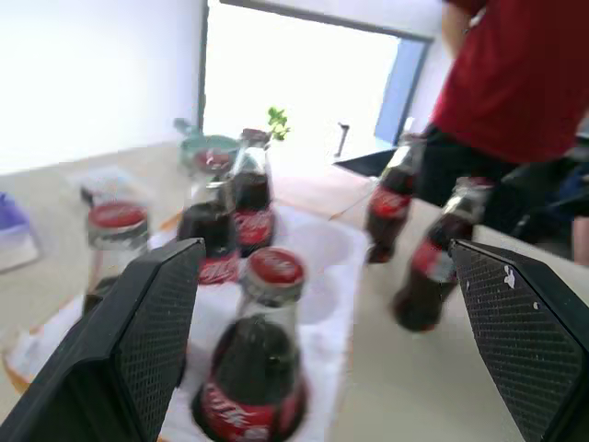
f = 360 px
Point to a red shirt. -> (525, 74)
